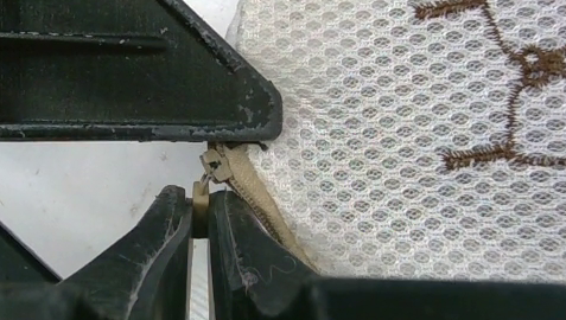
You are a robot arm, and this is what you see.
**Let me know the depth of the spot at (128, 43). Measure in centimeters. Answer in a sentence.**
The camera is 12.1 centimetres from the spot at (128, 43).

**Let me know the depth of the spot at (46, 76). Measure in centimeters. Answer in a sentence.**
The camera is 12.0 centimetres from the spot at (46, 76).

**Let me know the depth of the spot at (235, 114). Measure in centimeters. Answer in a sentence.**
The camera is 13.0 centimetres from the spot at (235, 114).

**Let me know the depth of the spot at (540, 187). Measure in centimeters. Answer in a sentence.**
The camera is 13.6 centimetres from the spot at (540, 187).

